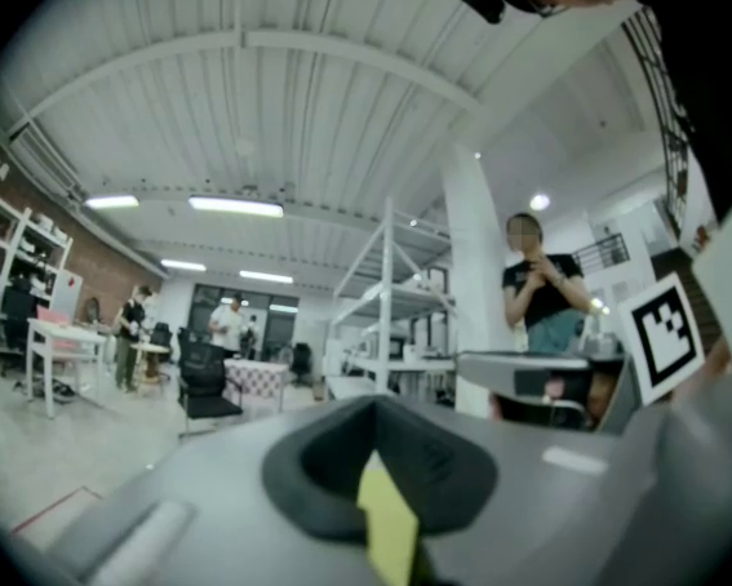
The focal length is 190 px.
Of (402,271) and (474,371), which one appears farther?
(402,271)

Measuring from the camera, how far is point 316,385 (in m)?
4.157

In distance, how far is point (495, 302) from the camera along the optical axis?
2.921 ft

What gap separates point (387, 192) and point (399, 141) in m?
0.682

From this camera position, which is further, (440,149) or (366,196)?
(366,196)

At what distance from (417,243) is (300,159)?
4.980 feet

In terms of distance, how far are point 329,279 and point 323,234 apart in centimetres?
173.2

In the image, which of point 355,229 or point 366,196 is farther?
point 355,229

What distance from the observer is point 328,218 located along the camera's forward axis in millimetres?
2450

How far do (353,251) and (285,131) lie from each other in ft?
7.568

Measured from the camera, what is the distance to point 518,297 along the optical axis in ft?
2.606

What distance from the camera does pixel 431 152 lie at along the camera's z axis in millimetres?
1571

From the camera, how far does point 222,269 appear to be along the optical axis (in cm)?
421.4

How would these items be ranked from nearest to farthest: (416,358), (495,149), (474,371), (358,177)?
(474,371), (416,358), (495,149), (358,177)

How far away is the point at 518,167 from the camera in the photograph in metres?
1.470

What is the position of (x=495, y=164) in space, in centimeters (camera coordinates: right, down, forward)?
(128.2, -130.4, 153.5)

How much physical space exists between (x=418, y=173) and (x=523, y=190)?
126.9 cm

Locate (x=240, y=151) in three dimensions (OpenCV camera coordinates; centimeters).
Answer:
(-108.0, -122.5, 130.9)

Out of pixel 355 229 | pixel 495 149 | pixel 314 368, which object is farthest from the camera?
pixel 314 368

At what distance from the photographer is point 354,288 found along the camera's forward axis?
2450 millimetres

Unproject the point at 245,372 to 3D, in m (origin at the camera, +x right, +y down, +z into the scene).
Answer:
(-1.304, 0.851, 1.827)

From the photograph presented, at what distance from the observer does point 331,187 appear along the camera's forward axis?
2133 millimetres

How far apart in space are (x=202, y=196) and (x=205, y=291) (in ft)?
11.734
